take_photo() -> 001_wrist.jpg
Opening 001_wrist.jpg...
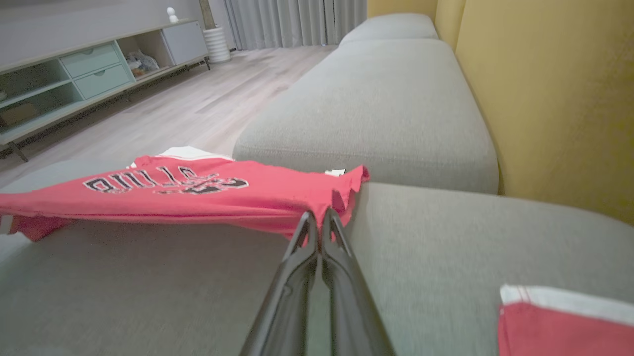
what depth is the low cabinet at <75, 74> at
5 ft
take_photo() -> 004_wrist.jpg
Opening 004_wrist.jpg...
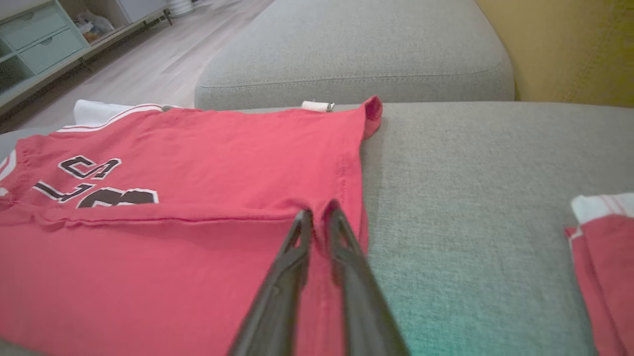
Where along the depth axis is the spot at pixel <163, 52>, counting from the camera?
6 ft
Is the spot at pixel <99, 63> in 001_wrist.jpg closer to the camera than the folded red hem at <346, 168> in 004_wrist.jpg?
no
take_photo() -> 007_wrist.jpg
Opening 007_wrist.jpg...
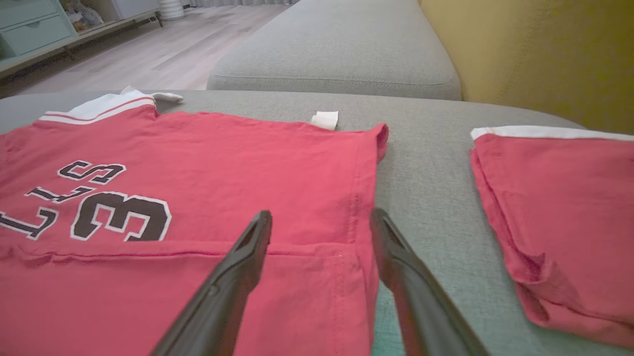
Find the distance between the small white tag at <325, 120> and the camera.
1 ft
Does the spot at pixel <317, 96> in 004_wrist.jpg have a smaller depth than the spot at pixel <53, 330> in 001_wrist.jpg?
no
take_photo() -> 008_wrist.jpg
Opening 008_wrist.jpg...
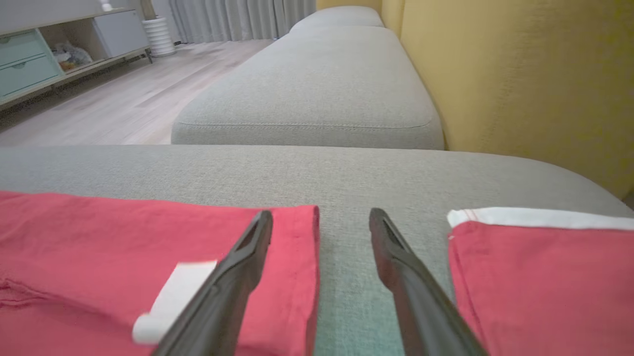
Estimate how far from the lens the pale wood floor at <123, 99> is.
5 ft
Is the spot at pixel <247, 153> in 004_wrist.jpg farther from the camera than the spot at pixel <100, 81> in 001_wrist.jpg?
no
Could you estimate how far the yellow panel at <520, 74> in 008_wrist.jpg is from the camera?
1 ft
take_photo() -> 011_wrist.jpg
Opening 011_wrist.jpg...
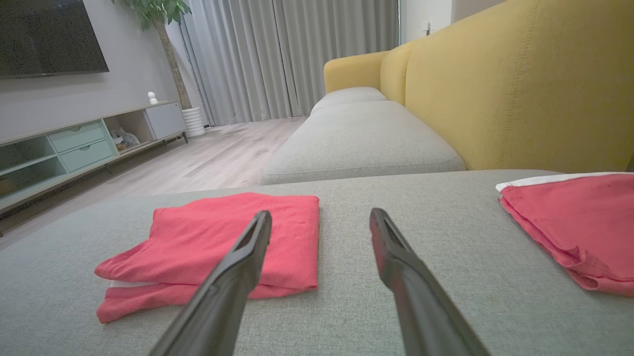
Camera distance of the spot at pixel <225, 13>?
10 ft
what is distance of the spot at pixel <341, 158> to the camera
2 ft
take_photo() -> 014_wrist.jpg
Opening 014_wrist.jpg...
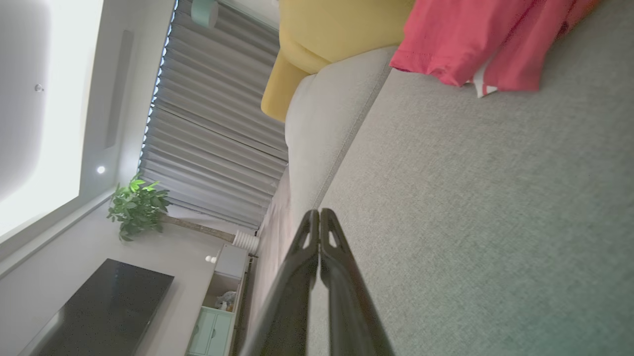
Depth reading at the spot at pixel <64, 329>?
6 ft
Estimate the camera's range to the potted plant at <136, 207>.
10 ft
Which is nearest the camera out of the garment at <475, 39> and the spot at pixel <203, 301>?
the garment at <475, 39>
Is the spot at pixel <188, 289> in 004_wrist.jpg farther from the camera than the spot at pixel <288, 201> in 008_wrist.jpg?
no
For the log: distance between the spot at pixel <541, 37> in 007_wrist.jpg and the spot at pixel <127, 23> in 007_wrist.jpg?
10 ft
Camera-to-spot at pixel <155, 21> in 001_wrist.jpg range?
8 ft
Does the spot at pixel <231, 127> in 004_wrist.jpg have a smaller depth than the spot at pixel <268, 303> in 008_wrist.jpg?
no
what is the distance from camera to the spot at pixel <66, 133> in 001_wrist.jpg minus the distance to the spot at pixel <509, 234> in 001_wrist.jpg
5 ft
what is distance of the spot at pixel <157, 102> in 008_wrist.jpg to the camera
5 ft
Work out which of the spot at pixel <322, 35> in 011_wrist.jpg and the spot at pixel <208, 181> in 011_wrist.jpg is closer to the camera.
the spot at pixel <208, 181> in 011_wrist.jpg
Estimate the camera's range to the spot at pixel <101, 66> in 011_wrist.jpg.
7 ft
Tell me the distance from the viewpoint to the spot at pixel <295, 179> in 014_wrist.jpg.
3 ft
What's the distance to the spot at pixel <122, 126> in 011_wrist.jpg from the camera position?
8 ft
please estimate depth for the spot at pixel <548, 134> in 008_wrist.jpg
1 ft
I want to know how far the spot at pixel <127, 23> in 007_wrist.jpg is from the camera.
7 ft
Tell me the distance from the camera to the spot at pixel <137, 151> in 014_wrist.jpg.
11 ft
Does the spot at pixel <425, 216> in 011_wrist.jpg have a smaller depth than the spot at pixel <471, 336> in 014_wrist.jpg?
no
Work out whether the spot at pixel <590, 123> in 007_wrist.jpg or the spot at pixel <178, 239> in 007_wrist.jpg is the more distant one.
the spot at pixel <590, 123> in 007_wrist.jpg
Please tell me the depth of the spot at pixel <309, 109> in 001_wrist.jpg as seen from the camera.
2 ft
